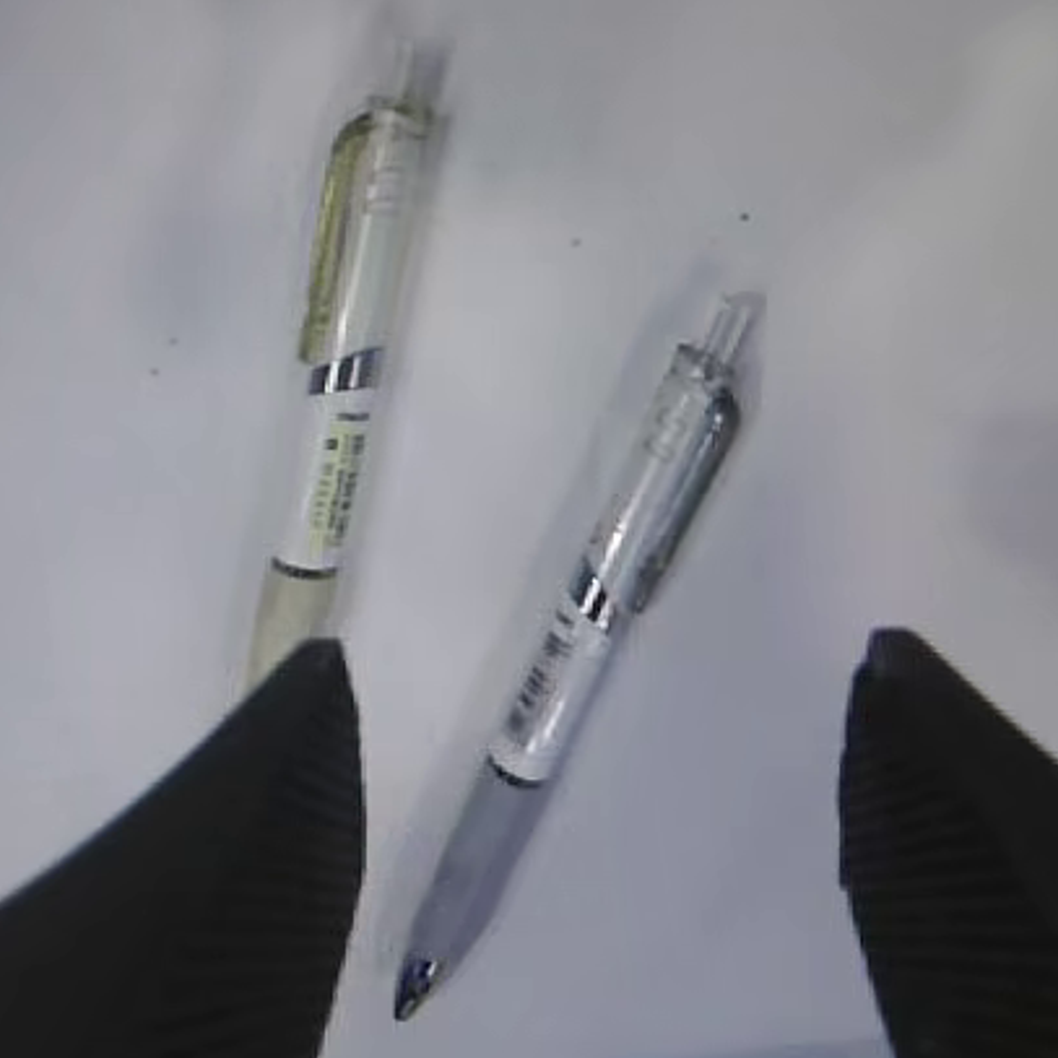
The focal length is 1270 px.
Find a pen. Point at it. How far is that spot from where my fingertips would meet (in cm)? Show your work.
Where the fingertips would meet: at (592, 670), depth ~ 12.1 cm
Pen: at (690, 427), depth ~ 21.9 cm
Ahead = object depth - fingertip depth = 21.9 - 12.1 = 9.8 cm
Right of the fingertips ~ 1.6 cm
Down from the fingertips ~ -2.1 cm
Distance = sqrt(ahead**2 + right**2 + down**2) = sqrt(9.8**2 + 1.6**2 + (-2.1)**2) = 10.1 cm
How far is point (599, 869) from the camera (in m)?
0.244
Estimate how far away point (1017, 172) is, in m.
0.218
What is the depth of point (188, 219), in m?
0.226
